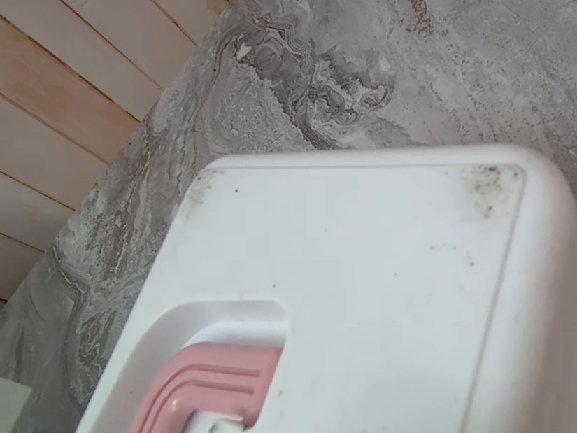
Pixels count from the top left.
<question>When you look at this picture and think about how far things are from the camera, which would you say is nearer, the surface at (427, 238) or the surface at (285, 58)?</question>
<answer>surface at (427, 238)</answer>
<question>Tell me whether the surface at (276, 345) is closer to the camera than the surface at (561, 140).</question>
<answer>yep</answer>
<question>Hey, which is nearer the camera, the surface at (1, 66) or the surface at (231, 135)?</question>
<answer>surface at (231, 135)</answer>
